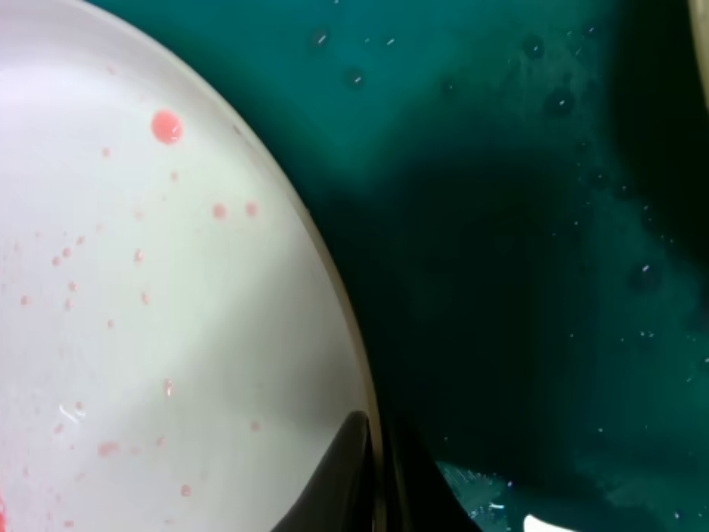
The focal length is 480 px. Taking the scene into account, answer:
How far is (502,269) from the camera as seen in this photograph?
88mm

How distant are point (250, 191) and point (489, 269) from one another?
4.9 centimetres

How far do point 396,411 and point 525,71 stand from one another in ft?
0.23

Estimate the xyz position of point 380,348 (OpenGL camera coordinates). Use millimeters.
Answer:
(5, -16, -95)

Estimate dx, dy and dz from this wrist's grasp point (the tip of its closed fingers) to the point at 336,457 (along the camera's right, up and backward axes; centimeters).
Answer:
(-0.7, 0.5, 2.2)

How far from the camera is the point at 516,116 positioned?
0.274ft

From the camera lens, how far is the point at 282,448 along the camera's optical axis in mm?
103

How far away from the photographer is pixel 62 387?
0.12m

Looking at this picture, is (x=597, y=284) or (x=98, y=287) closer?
(x=597, y=284)

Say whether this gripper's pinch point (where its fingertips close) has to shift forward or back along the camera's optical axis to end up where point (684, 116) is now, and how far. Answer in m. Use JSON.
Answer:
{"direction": "back", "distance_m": 0.020}

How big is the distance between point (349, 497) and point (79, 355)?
0.09 m

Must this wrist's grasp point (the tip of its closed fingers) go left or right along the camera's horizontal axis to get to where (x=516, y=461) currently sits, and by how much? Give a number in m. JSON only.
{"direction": "right", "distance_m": 0.027}

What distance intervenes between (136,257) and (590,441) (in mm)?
100

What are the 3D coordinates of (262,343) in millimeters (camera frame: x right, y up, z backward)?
(-19, -16, -101)

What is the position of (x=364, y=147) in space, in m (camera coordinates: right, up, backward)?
(0.002, 0.023, -0.093)

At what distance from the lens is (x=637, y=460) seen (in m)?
0.09

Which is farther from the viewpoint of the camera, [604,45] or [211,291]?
[211,291]

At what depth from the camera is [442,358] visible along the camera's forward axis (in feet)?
0.31

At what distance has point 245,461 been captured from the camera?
106 mm

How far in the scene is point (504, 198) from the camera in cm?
8.6

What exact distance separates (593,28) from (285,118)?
0.190ft

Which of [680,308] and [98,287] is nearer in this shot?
[680,308]

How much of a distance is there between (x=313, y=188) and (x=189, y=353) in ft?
0.15

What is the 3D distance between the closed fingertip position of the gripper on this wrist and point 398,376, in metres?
0.01

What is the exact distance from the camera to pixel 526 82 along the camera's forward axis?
82 mm
